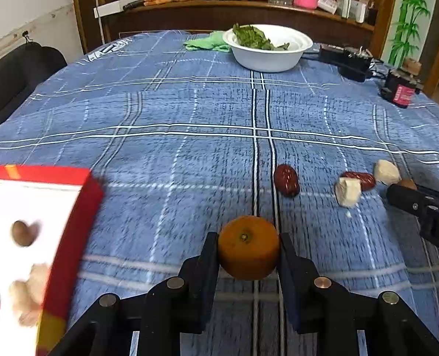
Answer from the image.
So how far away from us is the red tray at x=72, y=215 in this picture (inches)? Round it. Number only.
5
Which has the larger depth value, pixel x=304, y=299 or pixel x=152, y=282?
pixel x=152, y=282
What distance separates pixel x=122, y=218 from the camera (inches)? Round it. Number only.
6
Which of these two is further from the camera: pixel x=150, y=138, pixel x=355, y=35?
pixel x=355, y=35
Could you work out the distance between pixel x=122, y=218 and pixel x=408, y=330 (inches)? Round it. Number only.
7
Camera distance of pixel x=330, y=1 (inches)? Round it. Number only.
21
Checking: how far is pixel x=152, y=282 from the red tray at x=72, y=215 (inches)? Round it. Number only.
3
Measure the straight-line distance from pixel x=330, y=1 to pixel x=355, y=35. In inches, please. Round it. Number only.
7
